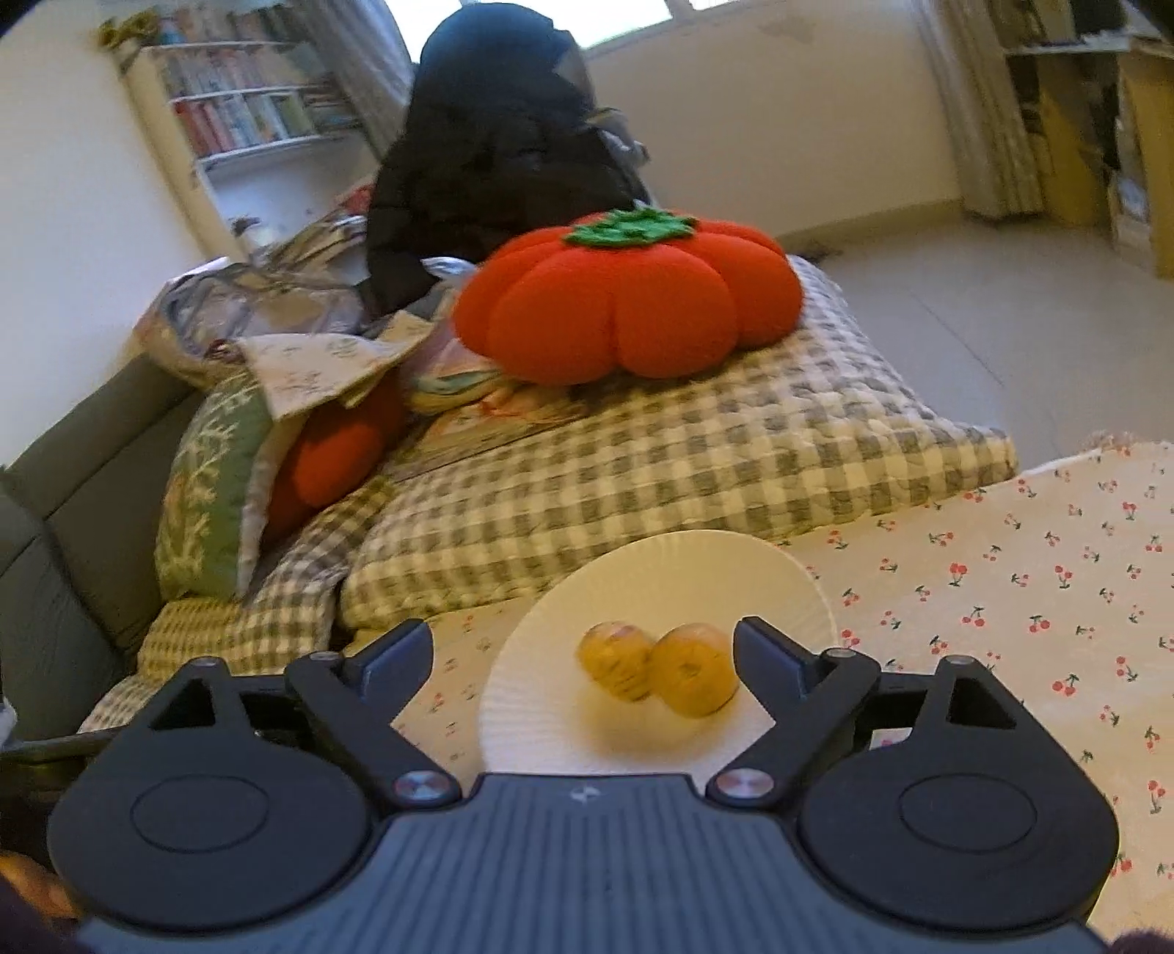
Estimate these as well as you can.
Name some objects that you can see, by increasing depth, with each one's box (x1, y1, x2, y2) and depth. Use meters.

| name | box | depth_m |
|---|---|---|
| yellow round fruit | [649, 623, 740, 718] | 0.275 |
| yellow round fruit | [576, 622, 655, 702] | 0.303 |
| white plate | [479, 530, 835, 789] | 0.320 |
| checkered seat cushion | [342, 260, 1016, 629] | 0.371 |
| green floral pillow | [155, 372, 304, 600] | 0.536 |
| clear plastic bag | [135, 258, 366, 390] | 0.836 |
| black jacket | [367, 3, 648, 313] | 1.013 |
| book | [184, 103, 222, 156] | 1.086 |
| book | [223, 97, 263, 146] | 1.218 |
| book | [246, 96, 285, 143] | 1.326 |
| book | [271, 94, 316, 136] | 1.444 |

